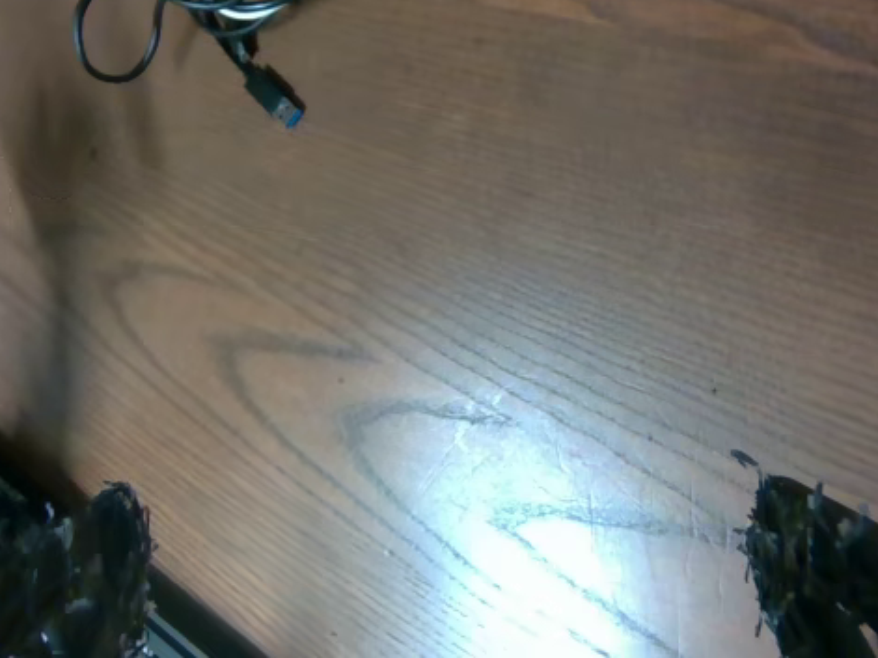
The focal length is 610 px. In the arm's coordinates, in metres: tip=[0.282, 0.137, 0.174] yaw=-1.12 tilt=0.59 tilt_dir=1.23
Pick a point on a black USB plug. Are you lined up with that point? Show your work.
Black USB plug: at (265, 86)
Going straight down, the gripper lands at: (619, 394)
Offset right in the picture: about -0.188 m
Offset up in the picture: about 0.156 m
Picture right, in the arm's axes = (cos(yaw), sin(yaw)) = (cos(-1.12), sin(-1.12)) = (0.436, -0.900)
Picture up, in the arm's axes = (-sin(yaw), cos(yaw)) = (0.900, 0.436)
Move = offset right * picture right + offset up * picture up = -0.188 * (0.436, -0.900) + 0.156 * (0.900, 0.436) = (0.058, 0.237) m
Goal = tip + move = (0.282, 0.137) + (0.058, 0.237) = (0.340, 0.374) m
Distance to move = sqrt(0.058^2 + 0.237^2) = 0.244 m
Lined up (within 0.02 m)? 0.244 >= 0.02, so no
